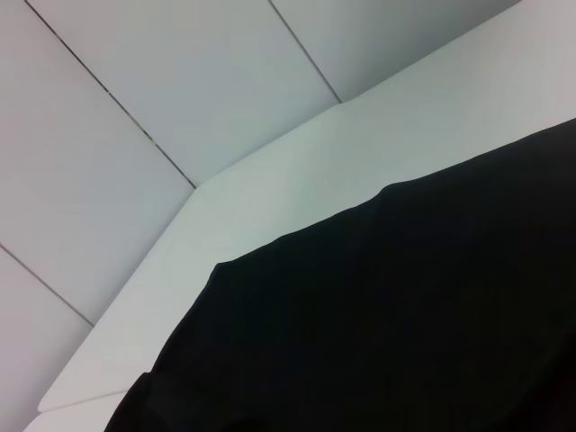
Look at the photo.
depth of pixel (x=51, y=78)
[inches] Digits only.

41.5

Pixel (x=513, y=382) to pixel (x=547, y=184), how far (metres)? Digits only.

0.192

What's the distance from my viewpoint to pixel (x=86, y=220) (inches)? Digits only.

40.8

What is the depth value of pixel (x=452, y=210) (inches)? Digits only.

19.9

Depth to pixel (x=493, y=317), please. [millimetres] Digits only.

371

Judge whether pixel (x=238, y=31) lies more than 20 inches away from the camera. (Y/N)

Y.

